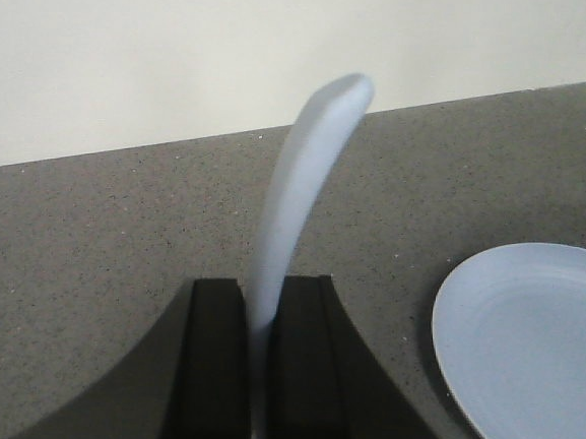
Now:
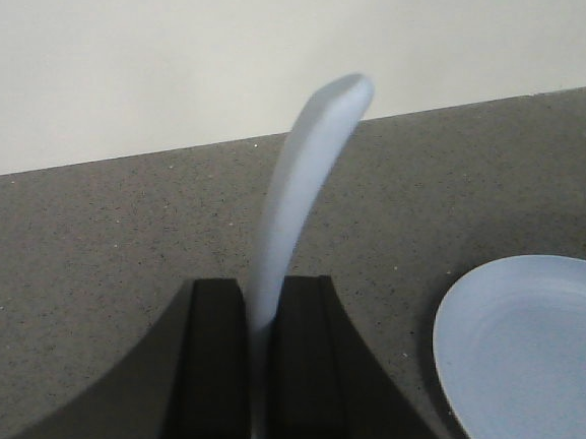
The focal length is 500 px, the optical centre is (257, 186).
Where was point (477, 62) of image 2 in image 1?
[480, 56]
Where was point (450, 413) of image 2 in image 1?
[449, 394]
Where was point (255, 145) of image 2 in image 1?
[260, 137]
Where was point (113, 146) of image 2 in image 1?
[120, 137]
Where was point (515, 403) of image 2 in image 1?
[511, 385]
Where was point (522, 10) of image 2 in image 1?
[524, 5]
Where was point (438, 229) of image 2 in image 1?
[439, 218]
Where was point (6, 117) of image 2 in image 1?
[16, 107]
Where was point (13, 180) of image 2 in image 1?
[23, 169]
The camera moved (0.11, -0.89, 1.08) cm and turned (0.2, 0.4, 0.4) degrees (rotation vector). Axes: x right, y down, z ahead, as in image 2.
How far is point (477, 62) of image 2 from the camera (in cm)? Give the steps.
In image 1: (480, 56)
Lens distortion: small
Corrected for the turn = (480, 56) rotated by (-0.2, -0.4, -0.4) degrees = (475, 57)
Shift in y = 57 - 62 = -5 px, too small to triangulate
Depth by eye ≈ 65.7 cm
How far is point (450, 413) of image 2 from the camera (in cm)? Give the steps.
In image 1: (449, 394)
Lens distortion: small
Corrected for the turn = (449, 394) rotated by (-0.2, -0.4, -0.4) degrees = (447, 394)
Shift in y = 394 - 413 = -19 px
Pixels from centre = 394 - 186 = 208 px
Depth = (focal length × move down - pixels from centre × move ahead) / shift = (500 × (-0.89) - 208 × 1.08) / (-19) = (-445 - 224.64) / (-19) = -669.64 / (-19) = 35.2 cm
